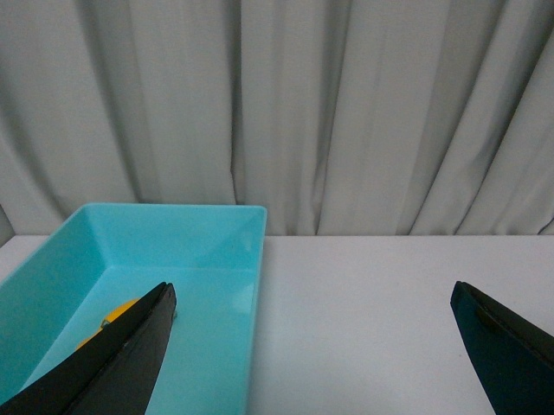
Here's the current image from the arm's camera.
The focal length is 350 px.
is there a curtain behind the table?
yes
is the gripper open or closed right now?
open
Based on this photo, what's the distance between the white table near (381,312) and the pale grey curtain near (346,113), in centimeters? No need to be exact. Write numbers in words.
Twenty-five centimetres
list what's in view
blue-teal bin, orange-yellow item inside it, white table, grey curtain, two black gripper fingers
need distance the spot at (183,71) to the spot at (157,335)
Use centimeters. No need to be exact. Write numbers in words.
Thirty-seven centimetres
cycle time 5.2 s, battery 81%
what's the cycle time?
5.2 s
